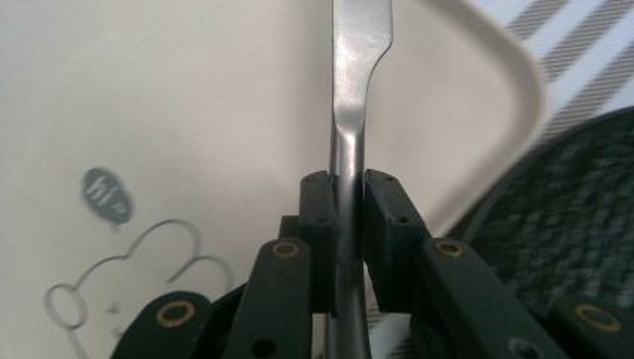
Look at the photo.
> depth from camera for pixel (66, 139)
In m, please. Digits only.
0.157
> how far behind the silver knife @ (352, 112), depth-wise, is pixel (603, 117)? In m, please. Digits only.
0.023
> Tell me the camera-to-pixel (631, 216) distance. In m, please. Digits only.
0.122
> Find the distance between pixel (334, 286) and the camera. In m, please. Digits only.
0.078
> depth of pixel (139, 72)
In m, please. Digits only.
0.162
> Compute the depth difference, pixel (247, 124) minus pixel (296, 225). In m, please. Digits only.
0.065
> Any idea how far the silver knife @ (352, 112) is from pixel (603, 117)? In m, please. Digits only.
0.101
